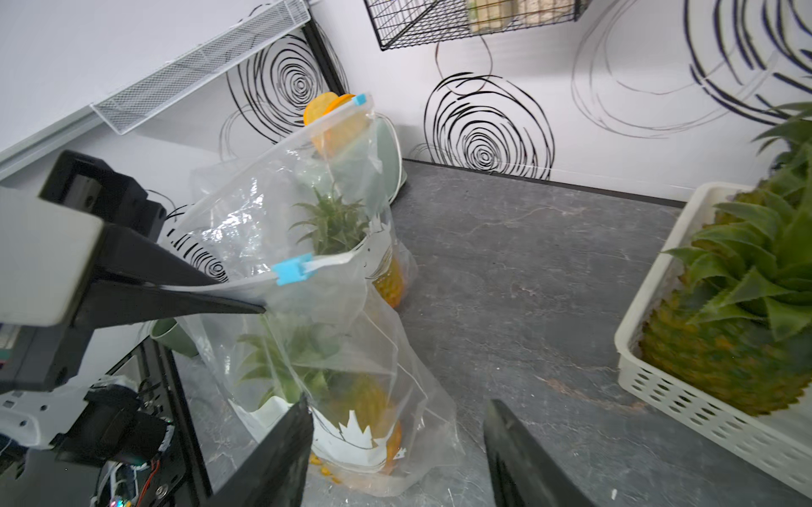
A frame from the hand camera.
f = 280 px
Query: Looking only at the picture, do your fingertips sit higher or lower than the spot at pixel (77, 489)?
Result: Higher.
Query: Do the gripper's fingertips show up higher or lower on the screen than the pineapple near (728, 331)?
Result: Lower.
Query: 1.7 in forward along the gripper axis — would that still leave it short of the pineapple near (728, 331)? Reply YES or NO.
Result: YES.
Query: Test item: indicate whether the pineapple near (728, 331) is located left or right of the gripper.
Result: right
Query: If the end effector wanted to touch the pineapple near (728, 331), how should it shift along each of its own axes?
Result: Right 9.4 in, then down 2.0 in, then forward 3.9 in.
